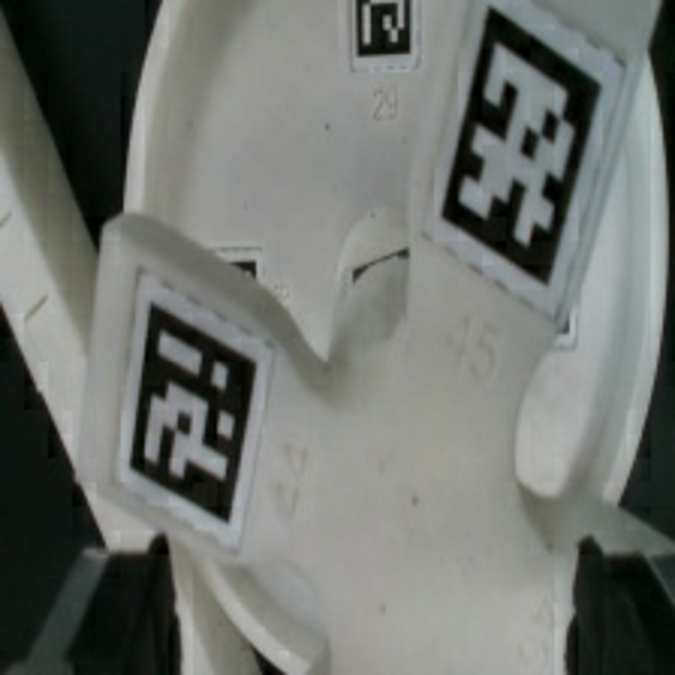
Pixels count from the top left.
How far is pixel (278,308) from me, looking through this camera?
A. 34.4 centimeters
B. 4.9 centimeters
C. 9.4 centimeters
D. 18.0 centimeters
=> C
How much more remote from the camera is pixel (16,492) than pixel (158,134)?
A. 5.9 centimeters
B. 3.4 centimeters
=> B
Give the depth of pixel (43,607) relative to the camera.
A. 23.1 centimeters
B. 11.3 centimeters
C. 46.9 centimeters
=> A
how about pixel (604,40), is it farther than 10 centimeters from the camera
A. Yes
B. No
=> B
Pixel (49,332) and pixel (281,348): which is further from the camera?
A. pixel (49,332)
B. pixel (281,348)
=> A
How far do you reckon pixel (604,40) is from pixel (281,348)?
A. 8.9 centimeters
B. 12.7 centimeters
C. 18.0 centimeters
D. 6.2 centimeters
=> D
